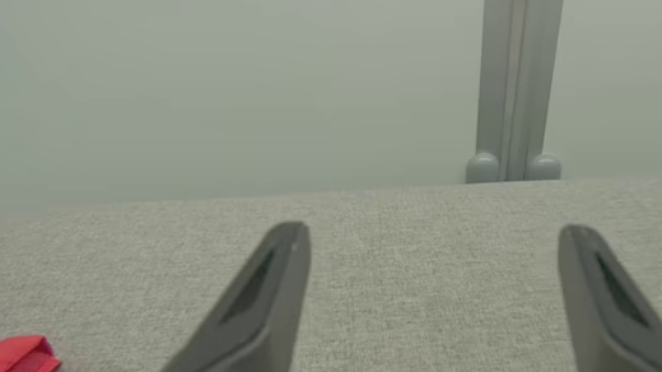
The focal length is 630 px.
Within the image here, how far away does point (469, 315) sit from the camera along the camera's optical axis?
0.267m

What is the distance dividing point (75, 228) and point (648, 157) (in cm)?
60.9

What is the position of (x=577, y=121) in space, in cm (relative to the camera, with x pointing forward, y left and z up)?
(67.3, -27.8, 7.4)

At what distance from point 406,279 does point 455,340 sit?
1.95 inches

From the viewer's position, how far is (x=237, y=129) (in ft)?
2.259

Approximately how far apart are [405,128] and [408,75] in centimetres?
6.0

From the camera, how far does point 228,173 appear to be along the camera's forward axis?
2.338ft

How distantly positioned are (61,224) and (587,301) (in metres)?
0.355

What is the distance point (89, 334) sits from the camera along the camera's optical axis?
281 millimetres

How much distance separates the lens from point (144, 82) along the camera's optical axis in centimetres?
66.4

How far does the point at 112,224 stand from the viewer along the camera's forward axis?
37.7 centimetres

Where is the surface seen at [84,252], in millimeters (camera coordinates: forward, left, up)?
(346, 128, -35)

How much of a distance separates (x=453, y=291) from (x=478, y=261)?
28 mm

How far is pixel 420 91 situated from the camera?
26.26 inches

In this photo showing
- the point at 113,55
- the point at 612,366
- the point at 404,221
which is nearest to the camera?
the point at 612,366

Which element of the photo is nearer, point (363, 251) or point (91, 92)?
point (363, 251)

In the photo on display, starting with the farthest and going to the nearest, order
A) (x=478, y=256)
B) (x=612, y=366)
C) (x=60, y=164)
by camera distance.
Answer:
(x=60, y=164), (x=478, y=256), (x=612, y=366)

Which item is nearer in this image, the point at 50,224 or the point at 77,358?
the point at 77,358

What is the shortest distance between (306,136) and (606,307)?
0.617m

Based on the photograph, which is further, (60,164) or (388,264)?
(60,164)

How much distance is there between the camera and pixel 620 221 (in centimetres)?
33.5

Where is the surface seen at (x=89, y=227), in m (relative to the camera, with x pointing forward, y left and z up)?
(0.376, 0.137, -0.024)

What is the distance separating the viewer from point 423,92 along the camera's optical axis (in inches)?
26.32
